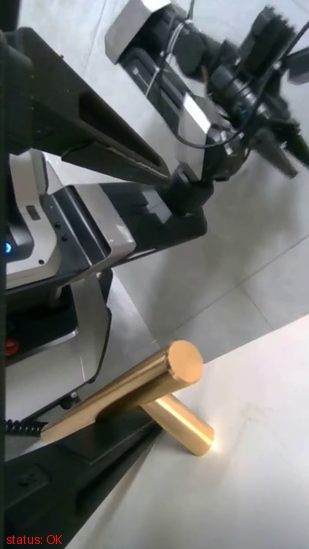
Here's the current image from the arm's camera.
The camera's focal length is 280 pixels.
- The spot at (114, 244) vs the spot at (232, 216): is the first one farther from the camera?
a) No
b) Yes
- a
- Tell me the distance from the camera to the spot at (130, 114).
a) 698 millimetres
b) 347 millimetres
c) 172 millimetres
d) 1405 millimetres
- a
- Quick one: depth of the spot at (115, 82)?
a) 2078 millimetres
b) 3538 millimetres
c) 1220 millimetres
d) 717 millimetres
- d
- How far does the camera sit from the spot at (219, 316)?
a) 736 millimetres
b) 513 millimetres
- a
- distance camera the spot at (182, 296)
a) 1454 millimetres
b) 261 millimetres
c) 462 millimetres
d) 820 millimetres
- d
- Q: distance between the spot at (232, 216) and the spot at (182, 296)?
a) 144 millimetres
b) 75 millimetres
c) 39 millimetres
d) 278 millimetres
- d
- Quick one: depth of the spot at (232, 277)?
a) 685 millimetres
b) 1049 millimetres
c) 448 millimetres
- a
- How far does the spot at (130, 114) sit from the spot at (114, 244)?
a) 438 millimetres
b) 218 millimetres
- a
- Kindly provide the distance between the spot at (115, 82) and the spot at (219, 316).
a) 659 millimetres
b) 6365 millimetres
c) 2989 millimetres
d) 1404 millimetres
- a
